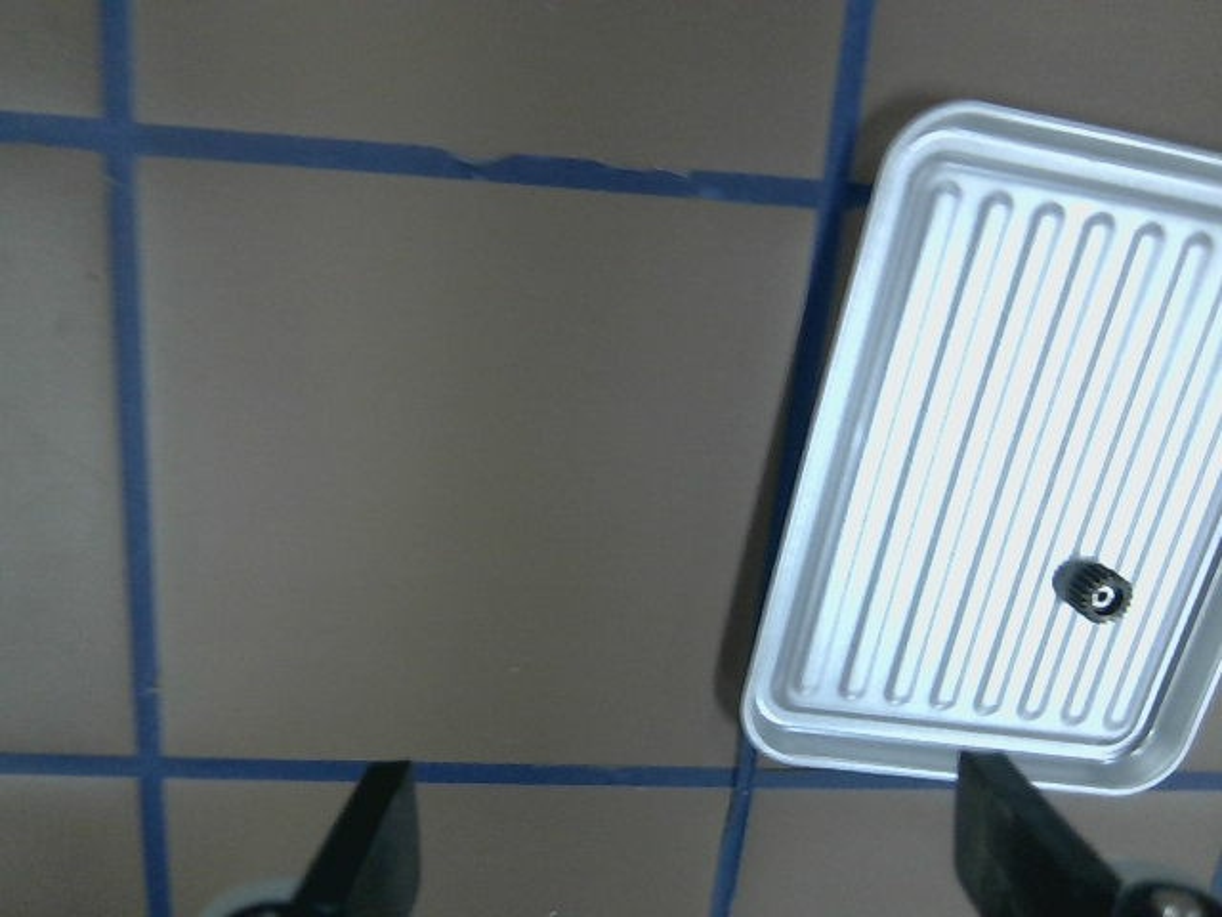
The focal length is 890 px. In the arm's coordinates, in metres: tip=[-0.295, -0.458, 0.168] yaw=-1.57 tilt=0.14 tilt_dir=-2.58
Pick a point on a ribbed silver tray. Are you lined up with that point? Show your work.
Ribbed silver tray: pixel (1020, 415)
Spot straight below the gripper: (611, 504)
Gap right in the image ≈ 0.156 m
Gap up in the image ≈ 0.029 m
Image right, in the arm's axes = (cos(yaw), sin(yaw)) = (cos(-1.57), sin(-1.57)) = (0.001, -1.000)
Image up, in the arm's axes = (-sin(yaw), cos(yaw)) = (1.000, 0.001)
Move = gap right × image right + gap up × image up = 0.156 × (0.001, -1.000) + 0.029 × (1.000, 0.001) = (0.029, -0.156) m
New position = tip + move = (-0.295, -0.458) + (0.029, -0.156) = (-0.266, -0.614) m
Distance to move = √(0.029² + (-0.156)²) = 0.159 m
Lined up (within 0.02 m)? 0.159 ≥ 0.02, so no
